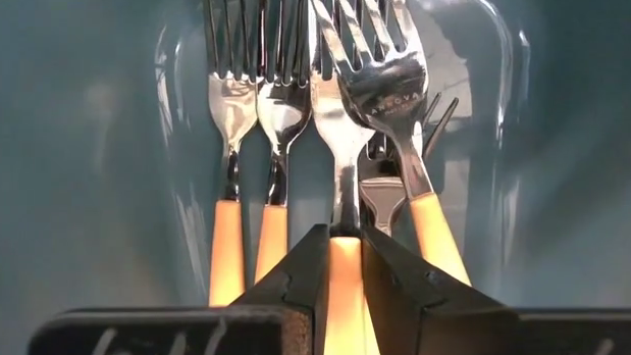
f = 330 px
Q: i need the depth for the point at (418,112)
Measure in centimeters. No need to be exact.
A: 12
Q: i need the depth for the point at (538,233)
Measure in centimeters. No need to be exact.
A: 15
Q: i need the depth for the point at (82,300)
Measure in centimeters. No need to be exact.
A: 17
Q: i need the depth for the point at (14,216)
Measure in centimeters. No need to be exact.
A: 16
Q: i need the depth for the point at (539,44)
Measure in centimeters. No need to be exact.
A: 13
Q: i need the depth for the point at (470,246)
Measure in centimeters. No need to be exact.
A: 15
